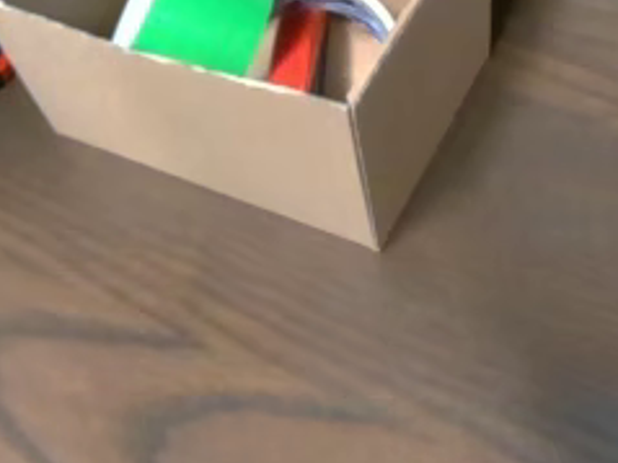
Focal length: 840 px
1. Depth to the surface at [153, 324], please. (in cm) Answer in JSON.
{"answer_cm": 37.9}
2. Depth to the surface at [352, 404], please. (in cm) Answer in JSON.
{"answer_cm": 34.2}
3. Depth to the surface at [601, 340], please. (in cm) Answer in JSON.
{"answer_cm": 33.7}
4. Depth to the surface at [63, 190], please. (in cm) Answer in JSON.
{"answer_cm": 43.1}
5. Depth to the surface at [536, 117], please. (in cm) Answer in JSON.
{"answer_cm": 40.6}
